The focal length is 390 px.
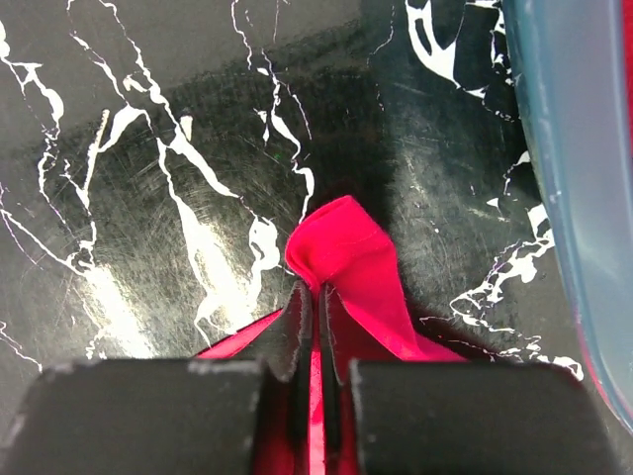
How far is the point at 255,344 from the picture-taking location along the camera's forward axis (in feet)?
0.28

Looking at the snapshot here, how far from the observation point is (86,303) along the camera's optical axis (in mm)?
155

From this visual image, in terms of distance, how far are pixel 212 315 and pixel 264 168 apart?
64mm

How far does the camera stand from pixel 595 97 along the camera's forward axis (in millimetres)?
125

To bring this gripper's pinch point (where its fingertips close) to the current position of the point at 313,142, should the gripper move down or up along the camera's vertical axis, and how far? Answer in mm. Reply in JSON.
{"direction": "up", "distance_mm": 53}

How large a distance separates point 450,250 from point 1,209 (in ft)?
0.55

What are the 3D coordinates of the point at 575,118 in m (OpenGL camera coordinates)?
(0.085, 0.041, -0.127)

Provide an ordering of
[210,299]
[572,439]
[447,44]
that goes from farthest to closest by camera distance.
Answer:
[210,299] > [447,44] > [572,439]

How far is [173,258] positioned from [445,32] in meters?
0.12

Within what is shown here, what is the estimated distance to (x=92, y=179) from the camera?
5.44 inches

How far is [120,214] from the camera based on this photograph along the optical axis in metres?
0.14

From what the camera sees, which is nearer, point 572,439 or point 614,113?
point 572,439

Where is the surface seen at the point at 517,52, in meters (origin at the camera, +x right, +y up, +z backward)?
(0.063, 0.061, -0.123)

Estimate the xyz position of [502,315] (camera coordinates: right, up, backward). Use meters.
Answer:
(0.073, -0.030, -0.155)

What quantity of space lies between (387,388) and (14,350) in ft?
0.63

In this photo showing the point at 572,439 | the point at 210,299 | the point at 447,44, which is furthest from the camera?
the point at 210,299

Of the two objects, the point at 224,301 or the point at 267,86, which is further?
the point at 224,301

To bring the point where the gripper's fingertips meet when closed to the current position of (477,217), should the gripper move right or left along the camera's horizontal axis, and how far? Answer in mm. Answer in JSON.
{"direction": "right", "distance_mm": 59}

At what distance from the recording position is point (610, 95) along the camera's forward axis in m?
0.12

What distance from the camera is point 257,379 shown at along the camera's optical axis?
3.5 cm

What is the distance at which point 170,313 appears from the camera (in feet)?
0.51

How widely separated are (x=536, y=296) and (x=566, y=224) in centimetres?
3.1

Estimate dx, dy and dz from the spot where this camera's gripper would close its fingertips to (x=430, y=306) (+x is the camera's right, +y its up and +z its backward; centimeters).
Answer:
(4.6, -0.6, -0.5)

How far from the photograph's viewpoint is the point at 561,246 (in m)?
0.14

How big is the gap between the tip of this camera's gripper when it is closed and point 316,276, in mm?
8

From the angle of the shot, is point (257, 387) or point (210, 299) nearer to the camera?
point (257, 387)
